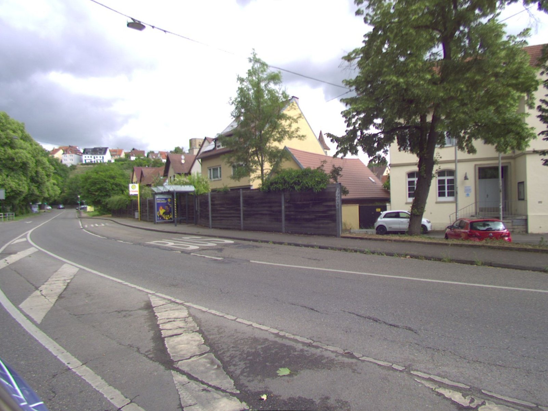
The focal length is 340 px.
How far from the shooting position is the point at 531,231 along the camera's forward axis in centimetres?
1929

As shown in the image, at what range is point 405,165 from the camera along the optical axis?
79.5ft

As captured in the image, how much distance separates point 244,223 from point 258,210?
132cm

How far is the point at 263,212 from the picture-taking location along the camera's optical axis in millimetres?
16366

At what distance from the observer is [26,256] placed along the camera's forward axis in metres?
11.3

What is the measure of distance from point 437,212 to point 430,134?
39.6 feet

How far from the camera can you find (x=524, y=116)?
1225cm

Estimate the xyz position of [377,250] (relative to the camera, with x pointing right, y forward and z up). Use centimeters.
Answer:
(305, 999, -127)

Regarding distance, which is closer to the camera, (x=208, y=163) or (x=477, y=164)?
(x=477, y=164)

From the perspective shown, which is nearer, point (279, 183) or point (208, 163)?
point (279, 183)

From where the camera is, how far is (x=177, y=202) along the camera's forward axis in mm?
26628

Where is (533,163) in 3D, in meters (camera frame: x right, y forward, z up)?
(14.82, 19.26, 2.35)

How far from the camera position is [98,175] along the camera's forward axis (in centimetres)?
4888

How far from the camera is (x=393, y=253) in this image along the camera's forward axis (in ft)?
31.1

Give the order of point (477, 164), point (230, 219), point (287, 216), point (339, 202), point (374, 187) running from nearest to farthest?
1. point (339, 202)
2. point (287, 216)
3. point (230, 219)
4. point (477, 164)
5. point (374, 187)

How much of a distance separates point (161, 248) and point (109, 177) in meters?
40.2

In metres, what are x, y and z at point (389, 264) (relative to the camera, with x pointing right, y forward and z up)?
(2.81, 8.29, -1.39)

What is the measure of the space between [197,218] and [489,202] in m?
20.0

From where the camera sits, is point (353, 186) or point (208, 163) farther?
point (208, 163)

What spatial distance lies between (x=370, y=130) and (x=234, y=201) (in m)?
7.66

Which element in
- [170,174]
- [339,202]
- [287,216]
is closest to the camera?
[339,202]

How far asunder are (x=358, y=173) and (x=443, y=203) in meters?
13.1

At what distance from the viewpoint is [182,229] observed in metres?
20.3
